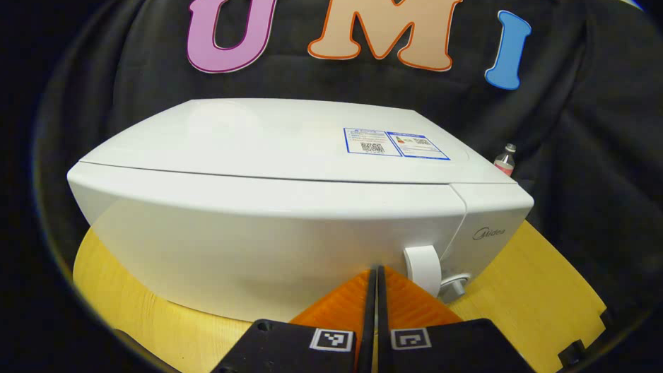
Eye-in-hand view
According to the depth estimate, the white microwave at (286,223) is 11 centimetres from the camera.
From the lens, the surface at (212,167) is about 13 centimetres away.
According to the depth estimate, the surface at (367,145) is 18 centimetres from the camera.
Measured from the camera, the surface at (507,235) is 14 centimetres away.
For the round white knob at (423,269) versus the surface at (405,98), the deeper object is the surface at (405,98).
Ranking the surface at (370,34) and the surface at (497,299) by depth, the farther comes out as the surface at (370,34).
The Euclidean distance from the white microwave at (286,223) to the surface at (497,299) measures 38 centimetres.
